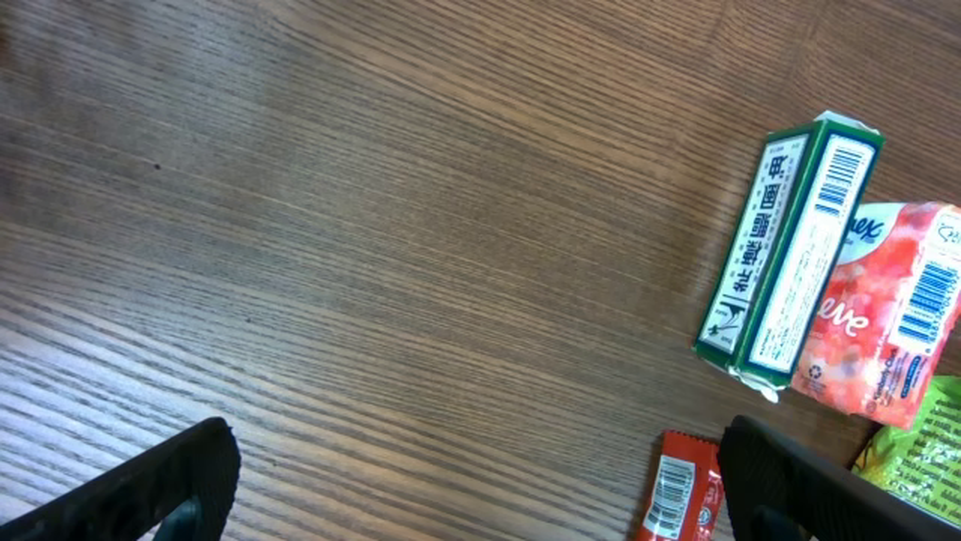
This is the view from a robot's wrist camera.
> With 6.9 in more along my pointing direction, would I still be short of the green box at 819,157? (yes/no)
no
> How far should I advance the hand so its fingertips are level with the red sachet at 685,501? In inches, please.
~2.8 in
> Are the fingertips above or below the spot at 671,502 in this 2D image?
above
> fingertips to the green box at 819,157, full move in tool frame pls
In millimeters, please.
right: 117 mm, up: 34 mm and forward: 97 mm
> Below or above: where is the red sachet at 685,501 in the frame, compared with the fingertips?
below
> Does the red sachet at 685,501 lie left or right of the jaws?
right
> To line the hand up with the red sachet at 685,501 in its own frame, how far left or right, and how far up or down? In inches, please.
right: 3.4 in and down: 4.1 in
